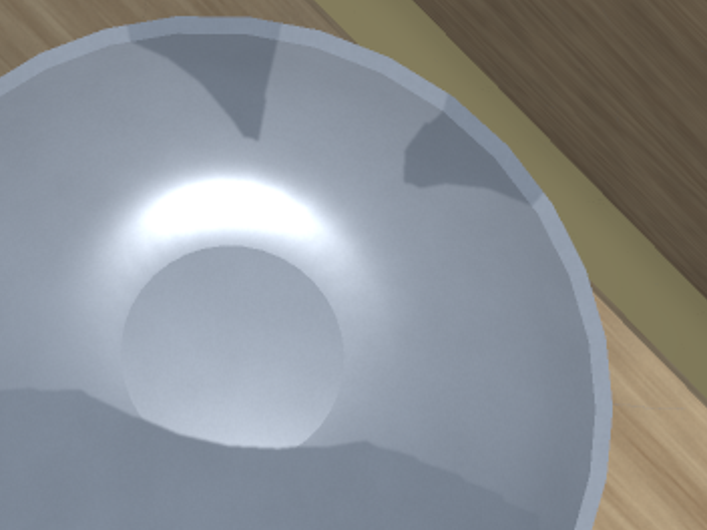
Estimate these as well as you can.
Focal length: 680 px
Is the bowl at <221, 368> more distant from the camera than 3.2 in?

yes

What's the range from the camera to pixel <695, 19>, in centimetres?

That's 50.9 cm.

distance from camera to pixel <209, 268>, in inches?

I'd say 6.8 in.

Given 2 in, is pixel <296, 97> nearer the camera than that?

no

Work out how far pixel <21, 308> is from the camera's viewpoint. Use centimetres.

Estimated at 15.8 cm.

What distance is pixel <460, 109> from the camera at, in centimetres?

Somewhere near 12.4 cm.

